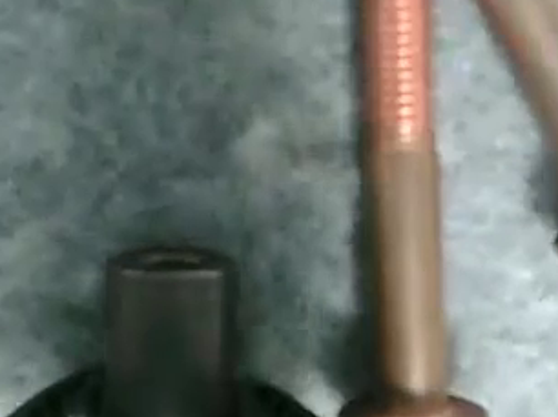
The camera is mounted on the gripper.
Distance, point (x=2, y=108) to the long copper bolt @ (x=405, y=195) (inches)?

2.5 in

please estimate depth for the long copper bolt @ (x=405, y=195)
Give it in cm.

Its depth is about 12.3 cm.

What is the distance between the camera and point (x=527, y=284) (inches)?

Depth: 5.3 in.

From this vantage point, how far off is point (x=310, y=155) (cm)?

I'd estimate 13.0 cm.

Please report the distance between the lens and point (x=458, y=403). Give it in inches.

5.0 in or so.

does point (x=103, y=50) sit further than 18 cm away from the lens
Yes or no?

No

